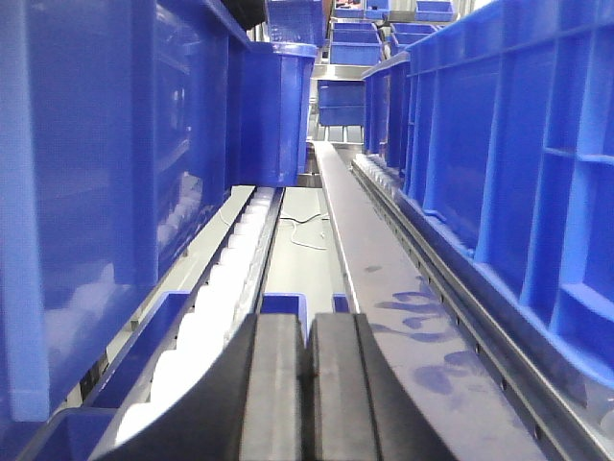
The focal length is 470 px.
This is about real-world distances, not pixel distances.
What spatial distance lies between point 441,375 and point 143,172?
16.2 cm

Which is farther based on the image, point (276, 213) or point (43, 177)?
point (276, 213)

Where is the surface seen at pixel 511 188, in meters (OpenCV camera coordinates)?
(0.119, -0.011, 0.263)

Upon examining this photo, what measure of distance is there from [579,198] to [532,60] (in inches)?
3.13

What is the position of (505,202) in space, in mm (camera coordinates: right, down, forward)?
(118, -4, 269)

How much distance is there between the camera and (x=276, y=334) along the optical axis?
9.4cm

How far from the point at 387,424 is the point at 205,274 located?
0.338 metres

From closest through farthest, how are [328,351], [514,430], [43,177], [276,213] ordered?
[328,351] < [43,177] < [514,430] < [276,213]

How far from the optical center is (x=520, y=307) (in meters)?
0.237

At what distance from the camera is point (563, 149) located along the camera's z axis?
19.2cm

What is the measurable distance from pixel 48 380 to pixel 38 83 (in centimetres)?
10.0

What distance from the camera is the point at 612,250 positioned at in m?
0.184

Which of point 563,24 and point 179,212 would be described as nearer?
point 563,24

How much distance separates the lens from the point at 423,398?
197 millimetres

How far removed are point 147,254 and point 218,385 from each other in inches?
6.71

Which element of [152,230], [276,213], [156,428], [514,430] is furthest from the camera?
[276,213]

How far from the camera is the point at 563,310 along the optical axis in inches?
8.25

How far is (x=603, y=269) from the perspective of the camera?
0.206m

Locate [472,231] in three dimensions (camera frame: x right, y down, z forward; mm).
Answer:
(116, 15, 312)

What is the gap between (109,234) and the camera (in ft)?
0.675

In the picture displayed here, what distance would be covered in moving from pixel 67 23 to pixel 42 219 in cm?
6.3

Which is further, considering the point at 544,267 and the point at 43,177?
the point at 544,267

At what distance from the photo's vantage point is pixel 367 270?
1.128 ft
